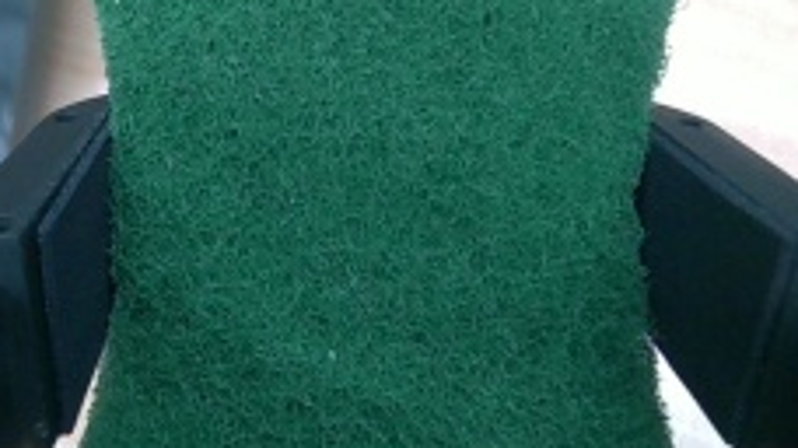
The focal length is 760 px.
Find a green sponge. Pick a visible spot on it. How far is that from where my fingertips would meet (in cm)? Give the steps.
Where the fingertips would meet: at (366, 166), depth: about 11.2 cm
Green sponge: at (383, 8), depth: about 8.4 cm
Forward = object depth - fingertip depth = 8.4 - 11.2 = -2.8 cm
Right of the fingertips: about 0.0 cm
Down from the fingertips: about -1.9 cm
Straight-line distance = sqrt(forward^2 + right^2 + down^2) = sqrt((-2.8)^2 + 0.0^2 + (-1.9)^2) = 3.4 cm
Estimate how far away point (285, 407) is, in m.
0.079
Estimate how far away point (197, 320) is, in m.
0.082
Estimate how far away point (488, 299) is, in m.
0.081
